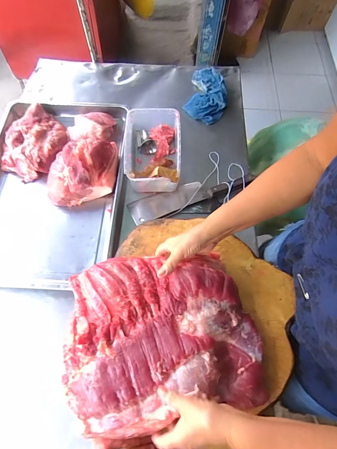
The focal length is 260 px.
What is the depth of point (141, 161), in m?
0.721
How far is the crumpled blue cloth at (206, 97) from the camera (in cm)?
90.8
